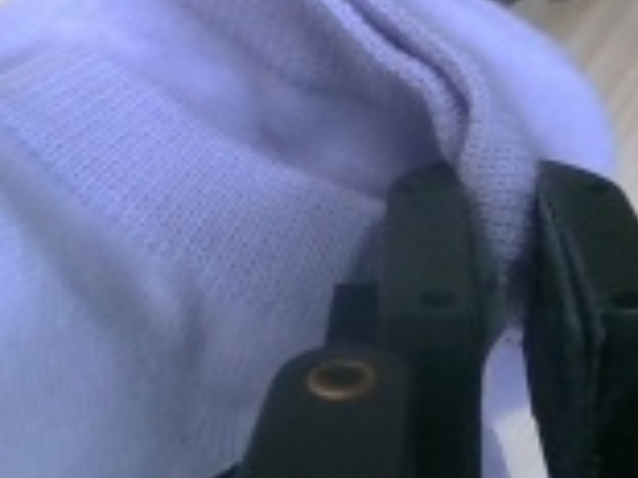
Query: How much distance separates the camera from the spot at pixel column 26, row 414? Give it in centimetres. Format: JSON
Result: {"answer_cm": 9.3}
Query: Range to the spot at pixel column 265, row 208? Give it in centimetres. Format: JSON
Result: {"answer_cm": 9.9}
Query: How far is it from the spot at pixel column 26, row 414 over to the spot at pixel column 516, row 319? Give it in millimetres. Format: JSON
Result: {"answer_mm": 50}
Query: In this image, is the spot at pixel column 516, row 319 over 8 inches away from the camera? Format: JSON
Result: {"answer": false}
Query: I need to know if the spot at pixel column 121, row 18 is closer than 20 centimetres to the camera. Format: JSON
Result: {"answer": true}
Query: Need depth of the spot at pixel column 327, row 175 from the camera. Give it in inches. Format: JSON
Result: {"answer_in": 3.9}
